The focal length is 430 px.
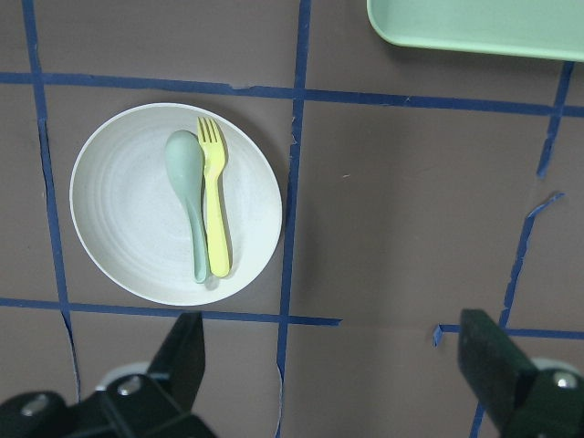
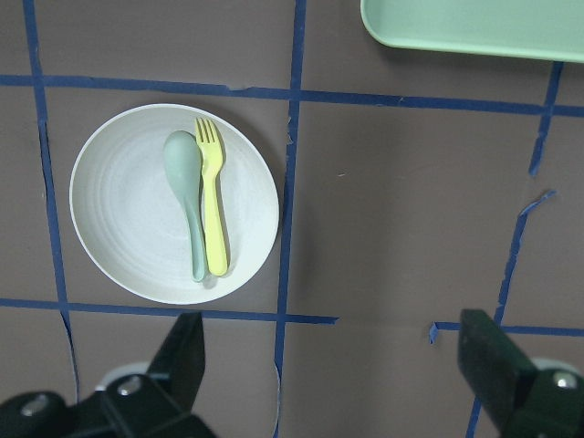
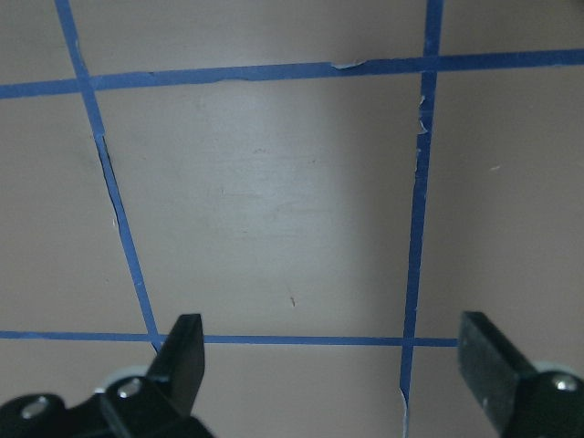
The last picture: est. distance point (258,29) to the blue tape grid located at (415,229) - 7.2 in
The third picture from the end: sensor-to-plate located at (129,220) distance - 16.8 in
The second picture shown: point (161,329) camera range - 18.8 in
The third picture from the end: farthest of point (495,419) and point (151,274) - Point (151,274)
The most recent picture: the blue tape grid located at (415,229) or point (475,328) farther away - The blue tape grid located at (415,229)
